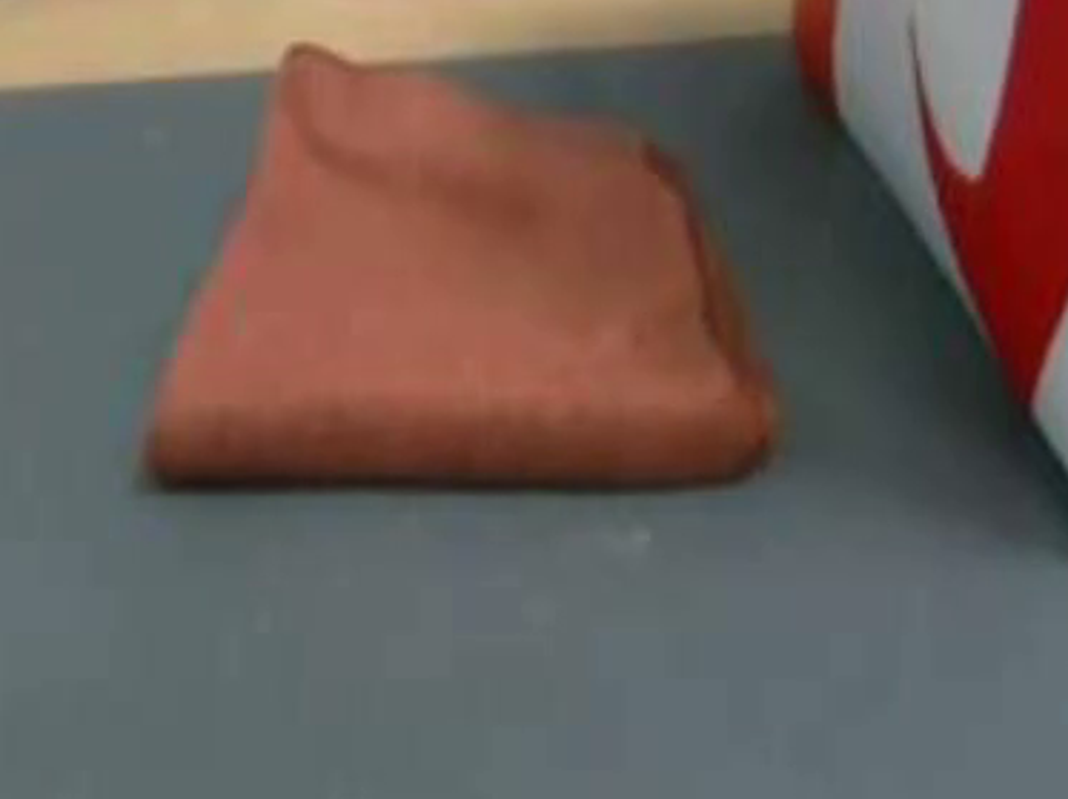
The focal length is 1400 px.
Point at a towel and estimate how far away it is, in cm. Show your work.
Pixel: (465, 290)
Edge pixels: (215, 264), (724, 269)
Apparent span = sqrt((724 - 215)^2 + (269 - 264)^2) = 509 px
True span ≈ 13.9 cm
Depth = focal length * true span / apparent span = 1400 * 13.9 / 509 = 38.2 cm
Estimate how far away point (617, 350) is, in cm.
34.7
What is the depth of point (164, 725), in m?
0.276
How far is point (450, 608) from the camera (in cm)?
29.8
